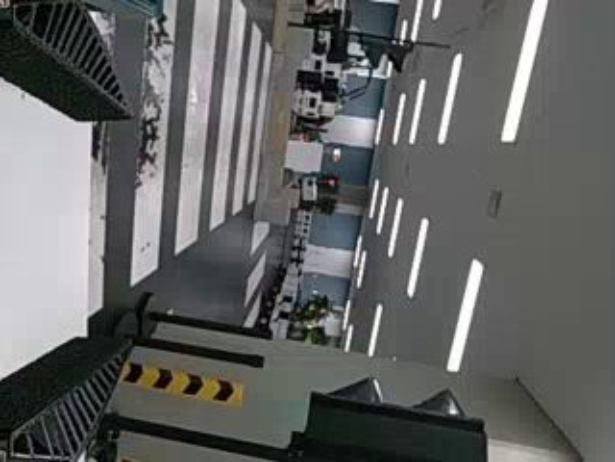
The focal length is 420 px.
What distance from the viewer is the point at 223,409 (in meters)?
2.467

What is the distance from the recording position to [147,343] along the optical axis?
241.3 centimetres

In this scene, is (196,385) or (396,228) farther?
(396,228)

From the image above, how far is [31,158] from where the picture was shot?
1.569ft

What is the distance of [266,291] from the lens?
1012.1cm

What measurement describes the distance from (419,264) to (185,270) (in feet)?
12.999

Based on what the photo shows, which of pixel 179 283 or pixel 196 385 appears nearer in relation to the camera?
pixel 196 385

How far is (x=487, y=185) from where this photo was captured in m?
4.294

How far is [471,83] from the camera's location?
5.262m

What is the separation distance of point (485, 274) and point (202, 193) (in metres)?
2.712

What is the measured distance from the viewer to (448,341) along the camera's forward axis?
466.3cm

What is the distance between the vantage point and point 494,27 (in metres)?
4.770

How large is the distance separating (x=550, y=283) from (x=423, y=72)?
6475mm

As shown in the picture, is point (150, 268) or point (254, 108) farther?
point (254, 108)

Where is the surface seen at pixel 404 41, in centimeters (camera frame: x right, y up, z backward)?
(137.9, 271.9, -603.5)

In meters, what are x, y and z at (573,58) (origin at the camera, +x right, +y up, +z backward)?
(1.878, 1.222, -3.048)

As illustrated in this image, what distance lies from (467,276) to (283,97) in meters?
4.328

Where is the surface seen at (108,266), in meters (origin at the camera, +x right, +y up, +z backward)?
(-1.087, -0.195, -2.206)

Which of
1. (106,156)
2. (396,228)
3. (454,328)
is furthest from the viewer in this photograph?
(396,228)

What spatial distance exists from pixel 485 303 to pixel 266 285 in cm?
672.8

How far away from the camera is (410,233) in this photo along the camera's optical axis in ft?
24.391

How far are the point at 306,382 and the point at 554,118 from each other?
2.627m

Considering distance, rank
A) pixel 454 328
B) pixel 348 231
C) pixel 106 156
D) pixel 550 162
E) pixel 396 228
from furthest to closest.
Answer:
pixel 348 231 > pixel 396 228 > pixel 454 328 > pixel 550 162 > pixel 106 156
